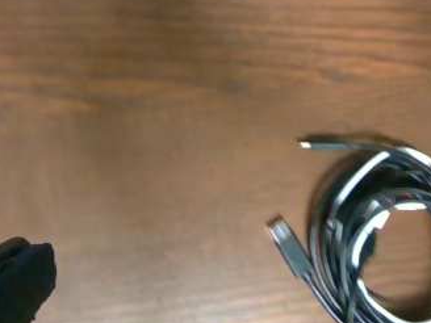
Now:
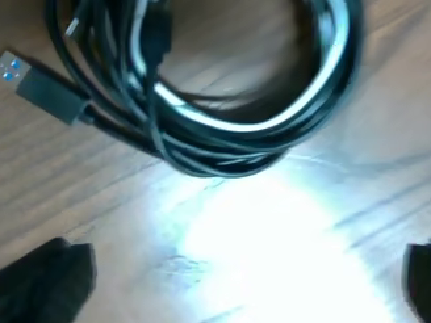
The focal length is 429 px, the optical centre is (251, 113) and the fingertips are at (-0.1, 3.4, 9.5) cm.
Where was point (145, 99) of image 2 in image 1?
[352, 282]
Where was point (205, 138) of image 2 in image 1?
[379, 322]
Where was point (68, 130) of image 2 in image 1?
[292, 279]
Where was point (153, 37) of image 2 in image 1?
[367, 248]
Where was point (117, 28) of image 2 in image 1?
[350, 236]
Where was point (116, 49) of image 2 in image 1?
[341, 247]
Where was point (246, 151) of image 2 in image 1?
out of view
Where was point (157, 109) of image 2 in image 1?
[357, 294]
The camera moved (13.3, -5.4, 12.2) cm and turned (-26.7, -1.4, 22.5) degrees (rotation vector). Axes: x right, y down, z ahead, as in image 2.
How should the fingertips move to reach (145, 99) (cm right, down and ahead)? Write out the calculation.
Match in image 1: (352, 282)
Lens distortion: small
Without the rotation = (352, 282) rotated by (26.7, 1.4, -22.5) degrees = (375, 28)
Shift in x = 375 − 145 = 230 px
Pixels from centre = 375 − 251 = 124 px
Depth = (focal length × move right − pixels from centre × move ahead) / shift = (429 × 13.3 − 124 × 12.2) / 230 = (5705.7 − 1512.8) / 230 = 4192.9 / 230 = 18.2 cm
Right of the camera = (x − centre x) × depth / focal length = (145 − 251) × 18.2 / 429 = -4.5 cm
Down from the camera = (y − centre y) × depth / focal length = (99 − 113) × 18.2 / 429 = -0.6 cm
Offset = (right, down, depth) − fingertips = (-4.5, -0.6, 18.2) − (-0.1, 3.4, 9.5) = (-4.4, -4.0, 8.7) cm
If I closed now, would that point be between the fingertips? no
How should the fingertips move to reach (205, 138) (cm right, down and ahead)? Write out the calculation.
Match in image 1: (379, 322)
Lens distortion: small
Without the rotation = (379, 322) rotated by (26.7, 1.4, -22.5) degrees = (408, 52)
Shift in x = 408 − 205 = 203 px
Pixels from centre = 408 − 251 = 157 px
Depth = (focal length × move right − pixels from centre × move ahead) / shift = (429 × 13.3 − 157 × 12.2) / 203 = (5705.7 − 1915.4) / 203 = 3790.3 / 203 = 18.7 cm
Right of the camera = (x − centre x) × depth / focal length = (205 − 251) × 18.7 / 429 = -2.0 cm
Down from the camera = (y − centre y) × depth / focal length = (138 − 113) × 18.7 / 429 = 1.1 cm
Offset = (right, down, depth) − fingertips = (-2.0, 1.1, 18.7) − (-0.1, 3.4, 9.5) = (-1.9, -2.3, 9.2) cm
If I closed now, would that point be between the fingertips? no
